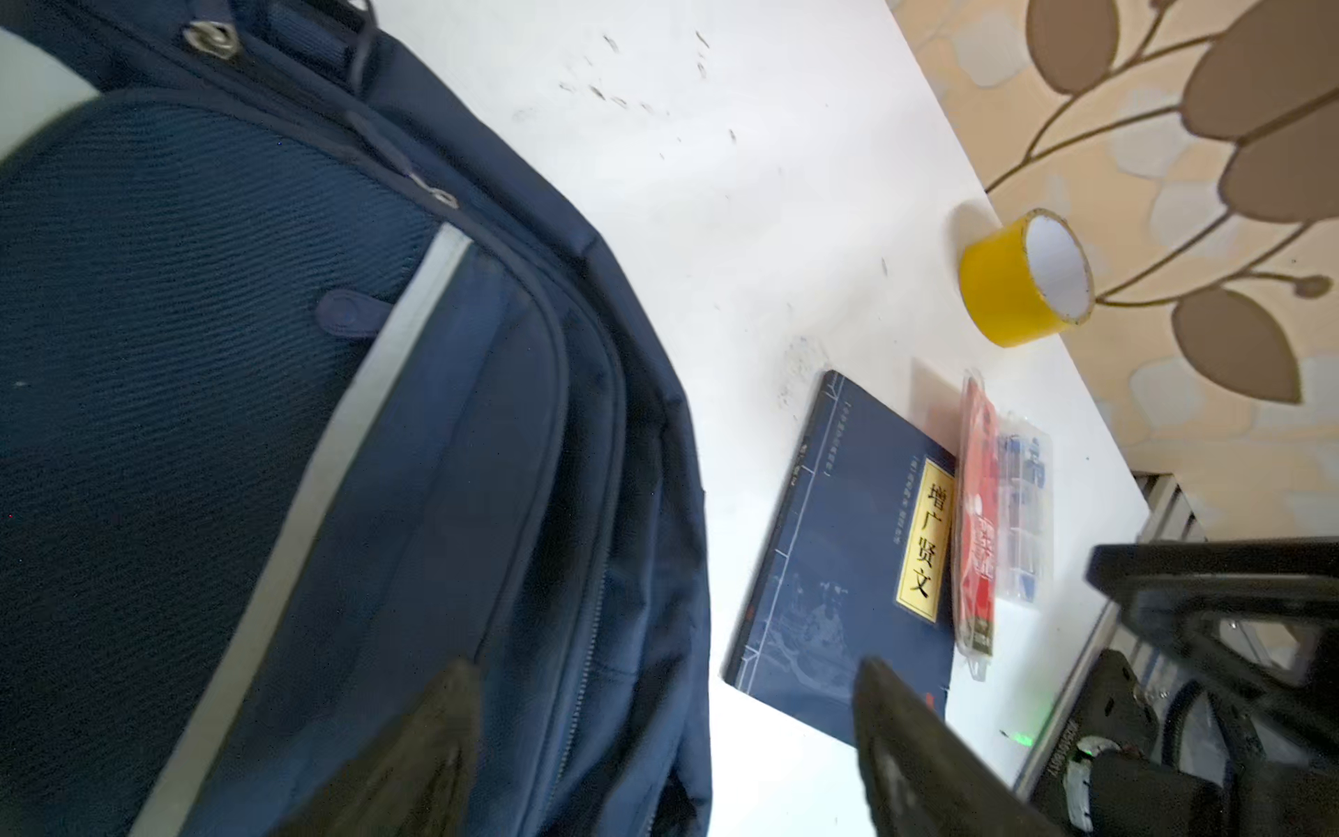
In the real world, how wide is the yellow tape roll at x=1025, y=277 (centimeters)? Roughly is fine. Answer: 10 cm
